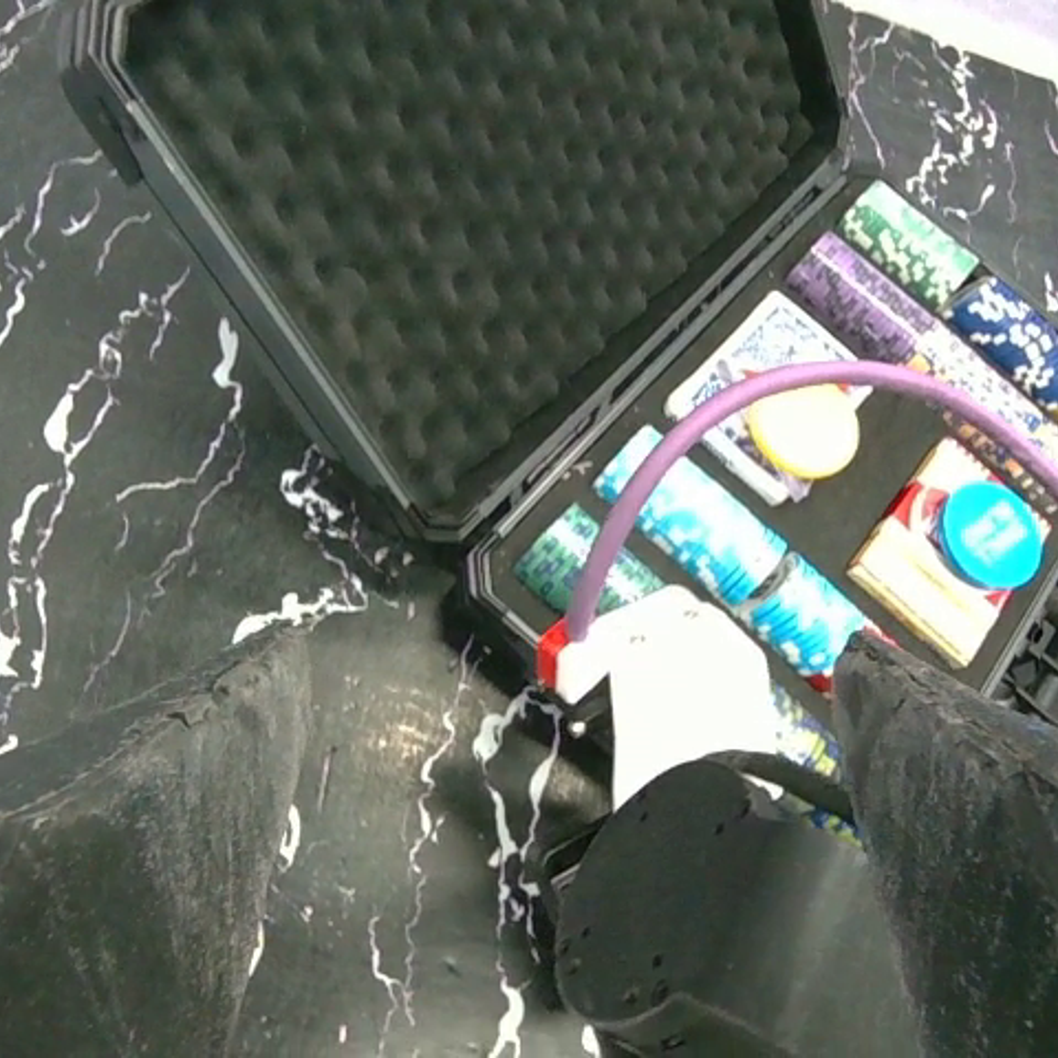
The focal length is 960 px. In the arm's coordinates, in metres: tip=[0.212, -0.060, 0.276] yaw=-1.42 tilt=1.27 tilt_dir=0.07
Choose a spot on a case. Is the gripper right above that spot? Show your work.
Case: pixel (492, 192)
Where the gripper would land: (400, 812)
Gap right in the picture ≈ 0.009 m
Gap up in the picture ≈ 0.233 m
Picture right, in the arm's axes = (cos(yaw), sin(yaw)) = (cos(-1.42), sin(-1.42)) = (0.150, -0.989)
Picture up, in the arm's axes = (-sin(yaw), cos(yaw)) = (0.989, 0.150)
Move = gap right × picture right + gap up × picture up = 0.009 × (0.150, -0.989) + 0.233 × (0.989, 0.150) = (0.232, 0.026) m
New position = tip + move = (0.212, -0.060) + (0.232, 0.026) = (0.444, -0.034) m
Length of the move = √(0.232² + 0.026²) = 0.233 m
Lined up (within 0.02 m)? 0.233 ≥ 0.02, so no
